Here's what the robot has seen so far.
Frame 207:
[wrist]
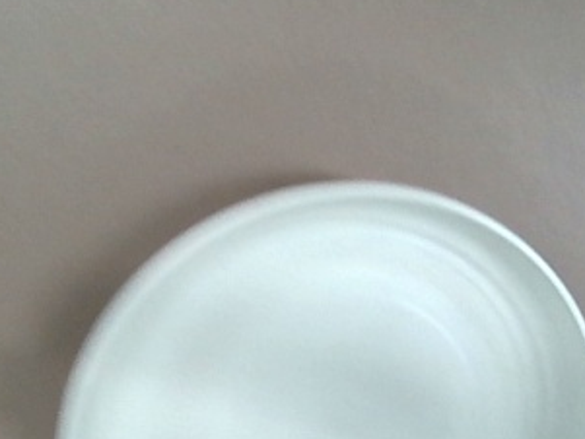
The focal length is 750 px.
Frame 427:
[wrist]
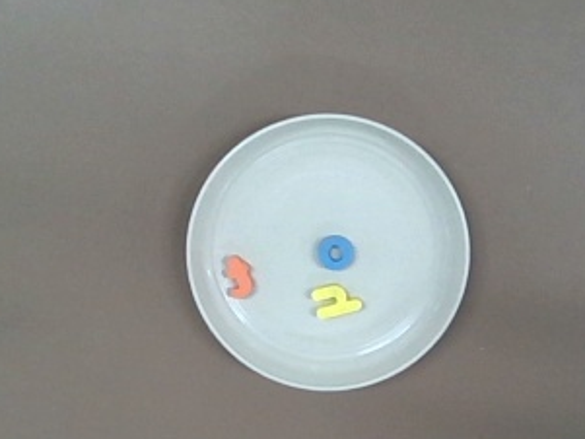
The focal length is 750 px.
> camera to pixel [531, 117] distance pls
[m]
0.528m
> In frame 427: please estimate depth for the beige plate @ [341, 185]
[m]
0.538m
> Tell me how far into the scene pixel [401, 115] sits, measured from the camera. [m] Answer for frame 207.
0.273m
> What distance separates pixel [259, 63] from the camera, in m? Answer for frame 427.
0.535m
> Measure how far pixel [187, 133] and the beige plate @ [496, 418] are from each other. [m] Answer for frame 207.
0.159m
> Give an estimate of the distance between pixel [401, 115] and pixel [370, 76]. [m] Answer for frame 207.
0.018m
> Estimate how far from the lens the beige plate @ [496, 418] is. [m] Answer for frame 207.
0.285m
